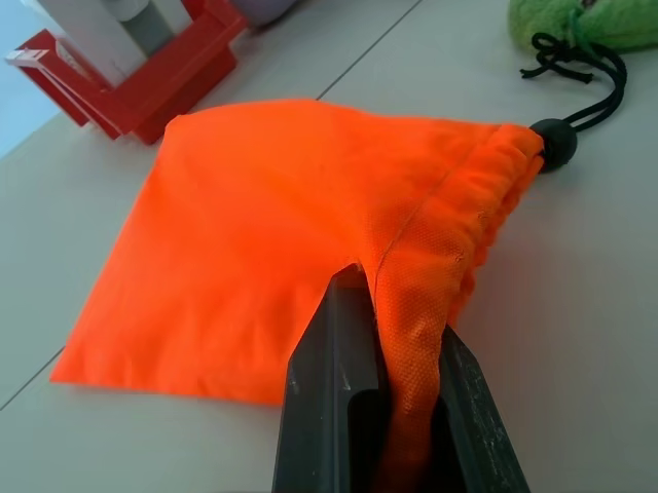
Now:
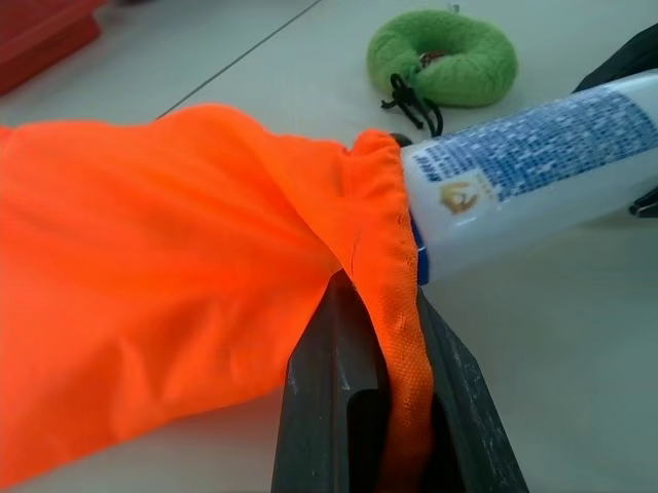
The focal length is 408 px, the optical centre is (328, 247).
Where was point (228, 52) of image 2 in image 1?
[351, 53]
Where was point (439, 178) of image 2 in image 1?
moved
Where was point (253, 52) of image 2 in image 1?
[376, 47]
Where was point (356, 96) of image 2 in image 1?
[497, 65]
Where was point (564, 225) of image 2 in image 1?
out of view
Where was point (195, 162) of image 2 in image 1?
[322, 155]
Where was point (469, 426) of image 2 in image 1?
on the gripper
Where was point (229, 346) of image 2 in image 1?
hidden
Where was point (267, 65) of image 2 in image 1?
[392, 55]
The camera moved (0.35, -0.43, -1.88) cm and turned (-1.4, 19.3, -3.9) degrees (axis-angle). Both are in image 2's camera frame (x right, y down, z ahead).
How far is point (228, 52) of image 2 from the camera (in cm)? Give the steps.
In image 1: (351, 53)
Lens distortion: small
Without the rotation = (351, 53) rotated by (1.4, -19.3, 3.9) degrees = (224, 31)
Shift in y = 31 − 52 = -21 px
Pixels from centre = 31 − 247 = -216 px
Depth = (focal length × move down − pixels from centre × move ahead) / shift = (408 × (-0.43) − (-216) × (-1.88)) / (-21) = (-175.44 − 406.08) / (-21) = -581.52 / (-21) = 27.7 cm
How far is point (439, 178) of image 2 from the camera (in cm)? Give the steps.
In image 1: it moved, so can't triangulate
Depth ≈ 11.3 cm
